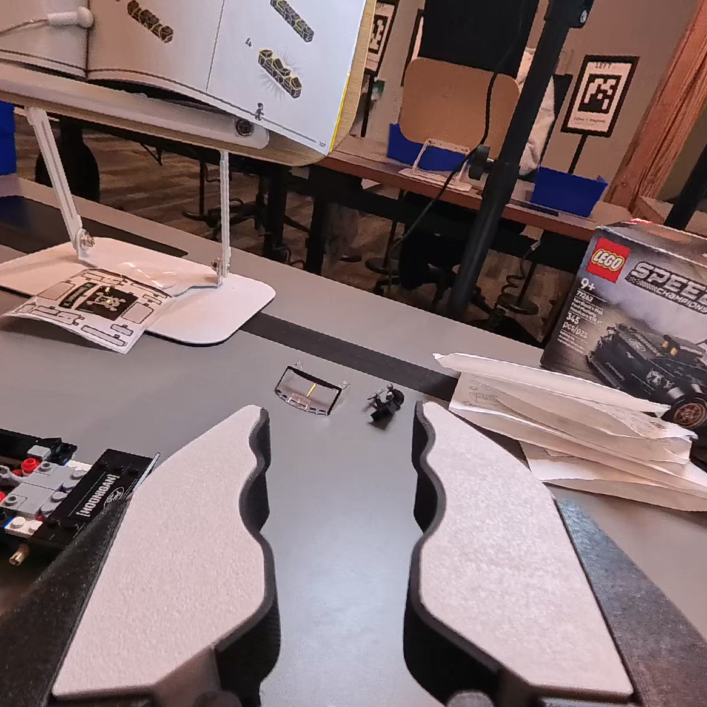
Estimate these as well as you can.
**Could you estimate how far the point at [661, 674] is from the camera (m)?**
0.057 metres.

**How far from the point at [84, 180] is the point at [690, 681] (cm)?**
290.5 centimetres.

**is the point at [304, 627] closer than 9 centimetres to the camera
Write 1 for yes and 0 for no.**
0

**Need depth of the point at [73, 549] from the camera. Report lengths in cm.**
7.6 centimetres.

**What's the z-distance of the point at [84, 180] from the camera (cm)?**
249.9 centimetres.

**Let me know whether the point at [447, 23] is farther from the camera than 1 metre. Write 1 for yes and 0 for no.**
1

